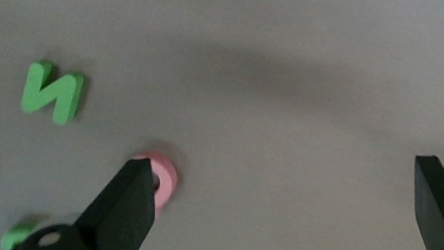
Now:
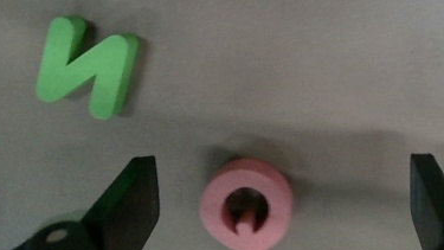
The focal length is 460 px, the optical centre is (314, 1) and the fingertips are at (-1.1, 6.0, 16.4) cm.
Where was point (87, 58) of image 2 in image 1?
[51, 87]
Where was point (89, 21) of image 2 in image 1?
[54, 64]
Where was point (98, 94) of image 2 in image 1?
[58, 109]
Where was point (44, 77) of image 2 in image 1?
[26, 97]
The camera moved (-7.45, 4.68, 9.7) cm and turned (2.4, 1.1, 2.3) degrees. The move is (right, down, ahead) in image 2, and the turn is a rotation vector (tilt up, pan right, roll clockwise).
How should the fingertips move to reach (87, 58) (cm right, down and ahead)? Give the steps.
Same point in image 1: (51, 87)
Lens distortion: small
Corrected for the turn = (51, 87) rotated by (-2.4, -1.1, -2.3) degrees = (41, 119)
Shift in y = 119 - 58 = 61 px
Pixels from centre = 119 - 1 = 118 px
Depth = (focal length · move down - pixels from centre · move ahead) / shift = (460 · 4.68 - 118 · 9.7) / 61 = (2152.8 - 1144.6) / 61 = 1008.2 / 61 = 16.5 cm
Right of the camera = (x - centre x) · depth / focal length = (87 - 314) · 16.5 / 460 = -8.1 cm
Down from the camera = (y - centre y) · depth / focal length = (58 - 1) · 16.5 / 460 = 2.0 cm
Offset = (right, down, depth) - fingertips = (-8.1, 2.0, 16.5) - (-1.1, 6.0, 16.4) = (-7.0, -4.0, 0.1) cm
Between the fingers? no
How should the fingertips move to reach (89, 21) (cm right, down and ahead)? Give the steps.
Same point in image 1: (54, 64)
Lens distortion: small
Corrected for the turn = (54, 64) rotated by (-2.4, -1.1, -2.3) degrees = (43, 95)
Shift in y = 95 - 21 = 74 px
Pixels from centre = 95 - 1 = 94 px
Depth = (focal length · move down - pixels from centre · move ahead) / shift = (460 · 4.68 - 94 · 9.7) / 74 = (2152.8 - 911.8) / 74 = 1241 / 74 = 16.8 cm
Right of the camera = (x - centre x) · depth / focal length = (89 - 314) · 16.8 / 460 = -8.2 cm
Down from the camera = (y - centre y) · depth / focal length = (21 - 1) · 16.8 / 460 = 0.7 cm
Offset = (right, down, depth) - fingertips = (-8.2, 0.7, 16.8) - (-1.1, 6.0, 16.4) = (-7.1, -5.3, 0.4) cm
Between the fingers? no
